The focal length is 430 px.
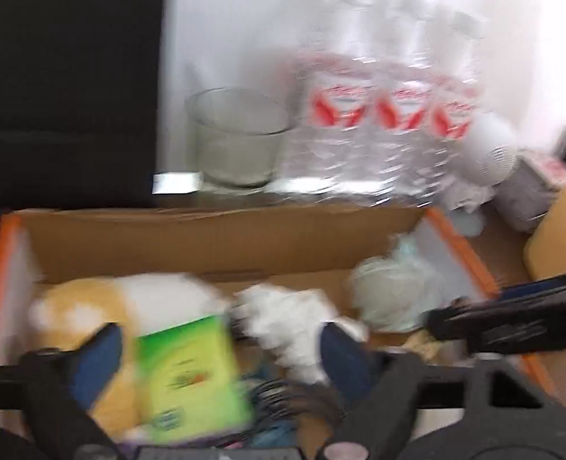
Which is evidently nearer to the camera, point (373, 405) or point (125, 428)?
point (373, 405)

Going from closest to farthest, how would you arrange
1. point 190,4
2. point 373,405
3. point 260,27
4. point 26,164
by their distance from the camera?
point 373,405 → point 26,164 → point 190,4 → point 260,27

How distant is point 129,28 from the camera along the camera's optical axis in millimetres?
197

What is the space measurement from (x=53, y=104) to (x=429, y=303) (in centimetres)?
28.5

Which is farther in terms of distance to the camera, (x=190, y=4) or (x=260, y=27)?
(x=260, y=27)

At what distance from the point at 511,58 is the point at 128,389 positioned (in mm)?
482

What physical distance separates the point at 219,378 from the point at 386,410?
0.15 m

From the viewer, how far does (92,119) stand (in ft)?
0.74

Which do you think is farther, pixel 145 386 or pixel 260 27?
pixel 260 27

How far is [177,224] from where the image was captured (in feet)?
0.92

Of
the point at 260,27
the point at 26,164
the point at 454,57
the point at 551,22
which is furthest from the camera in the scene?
the point at 551,22

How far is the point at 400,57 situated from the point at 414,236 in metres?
0.15

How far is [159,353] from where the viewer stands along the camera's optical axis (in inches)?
8.19

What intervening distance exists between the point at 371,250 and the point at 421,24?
20.0cm

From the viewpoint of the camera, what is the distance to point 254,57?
34.3cm

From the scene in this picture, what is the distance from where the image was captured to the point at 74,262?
27.6cm

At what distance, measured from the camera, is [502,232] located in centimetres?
48.5

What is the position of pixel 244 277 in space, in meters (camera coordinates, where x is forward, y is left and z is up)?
(0.329, 0.030, -0.036)

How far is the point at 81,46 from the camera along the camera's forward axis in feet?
0.64

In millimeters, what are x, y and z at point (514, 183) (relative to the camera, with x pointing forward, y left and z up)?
(504, -307, 59)

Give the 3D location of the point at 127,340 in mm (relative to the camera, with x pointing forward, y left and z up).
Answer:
(212, 81, -60)

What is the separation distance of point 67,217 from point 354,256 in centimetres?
22.3

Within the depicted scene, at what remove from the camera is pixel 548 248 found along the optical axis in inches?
16.31
